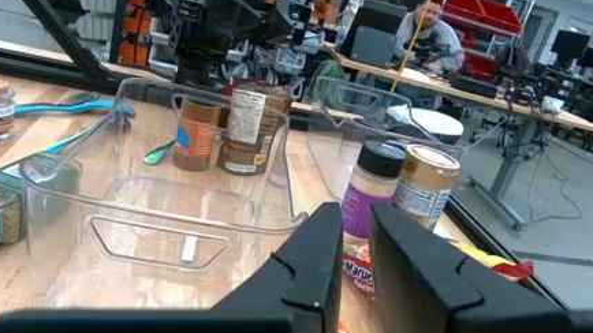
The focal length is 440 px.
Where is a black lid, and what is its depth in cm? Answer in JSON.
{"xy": [383, 156], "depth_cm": 42.0}
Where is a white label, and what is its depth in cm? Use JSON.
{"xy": [249, 101], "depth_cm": 52.4}
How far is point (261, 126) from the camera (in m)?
0.533
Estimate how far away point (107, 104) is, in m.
0.613
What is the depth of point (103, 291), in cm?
31.2
